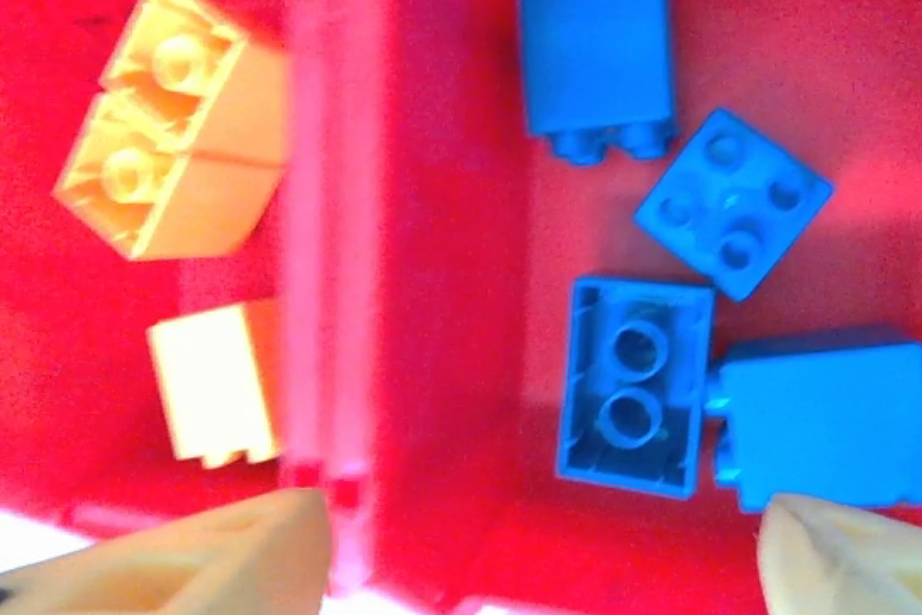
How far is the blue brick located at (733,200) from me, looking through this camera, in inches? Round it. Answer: About 6 inches.
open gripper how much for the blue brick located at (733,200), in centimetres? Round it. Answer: 3 centimetres, roughly.
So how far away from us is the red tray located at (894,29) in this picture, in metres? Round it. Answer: Depth: 0.15 metres.
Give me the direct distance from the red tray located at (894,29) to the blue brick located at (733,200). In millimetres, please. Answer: My estimate is 55 millimetres.
